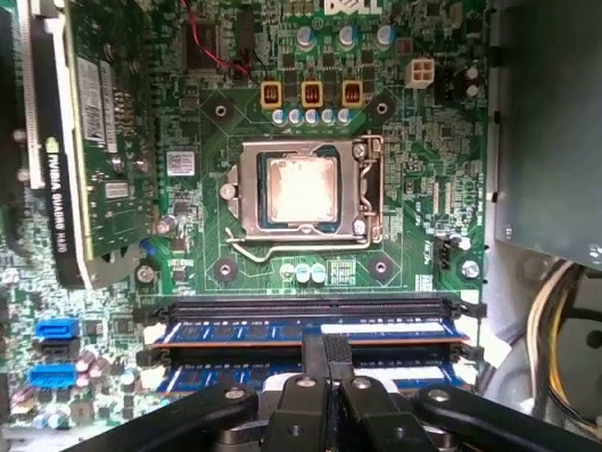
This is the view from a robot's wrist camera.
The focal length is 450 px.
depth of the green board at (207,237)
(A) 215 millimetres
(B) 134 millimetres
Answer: (A)
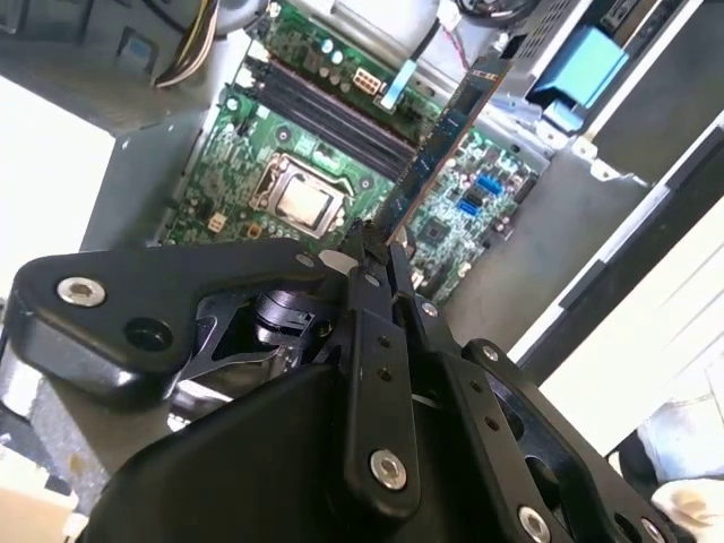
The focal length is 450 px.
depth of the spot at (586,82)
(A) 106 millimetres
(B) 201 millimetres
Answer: (B)
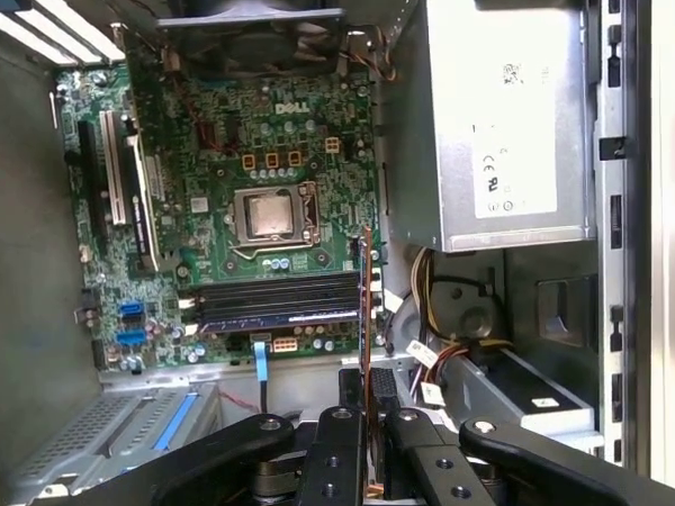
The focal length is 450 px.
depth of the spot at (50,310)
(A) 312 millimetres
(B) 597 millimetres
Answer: (A)
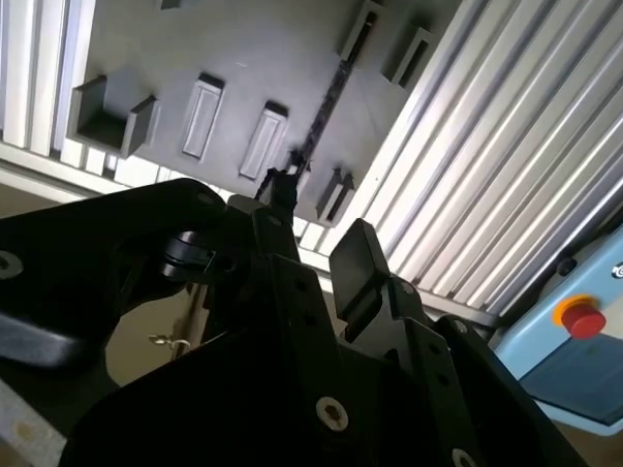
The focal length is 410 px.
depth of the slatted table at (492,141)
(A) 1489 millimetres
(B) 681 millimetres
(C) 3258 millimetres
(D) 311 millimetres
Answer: (D)
